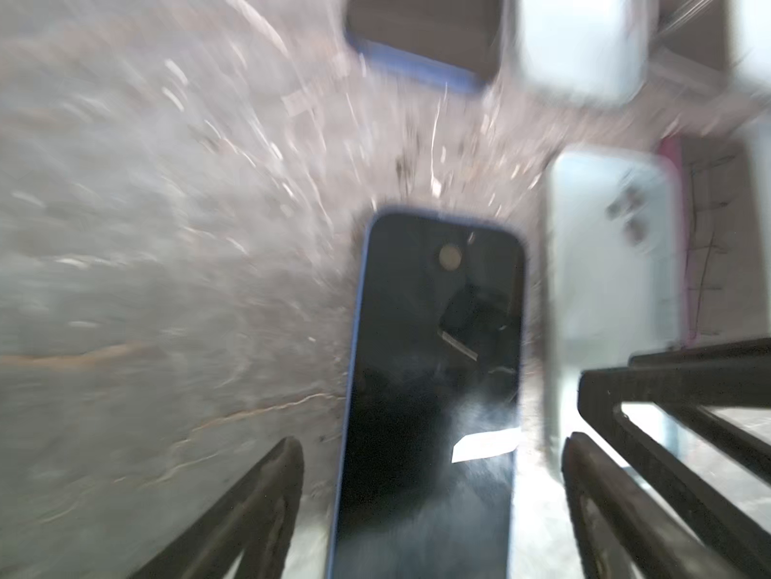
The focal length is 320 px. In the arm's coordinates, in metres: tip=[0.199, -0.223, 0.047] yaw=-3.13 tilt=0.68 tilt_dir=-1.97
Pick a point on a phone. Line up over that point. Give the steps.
Phone: at (422, 513)
Where the gripper would land: (403, 428)
Gap right in the image ≈ 0.009 m
Gap up in the image ≈ -0.031 m
Image right, in the arm's axes = (cos(yaw), sin(yaw)) = (cos(-3.13), sin(-3.13)) = (-1.000, -0.012)
Image up, in the arm's axes = (-sin(yaw), cos(yaw)) = (0.012, -1.000)
Move = gap right · image right + gap up · image up = 0.009 · (-1.000, -0.012) + (-0.031) · (0.012, -1.000) = (-0.009, 0.031) m
Goal = tip + move = (0.199, -0.223) + (-0.009, 0.031) = (0.190, -0.192) m
Length of the move = √((-0.009)² + 0.031²) = 0.032 m
Lined up before moving (within 0.02 m)? 0.032 ≥ 0.02, so no
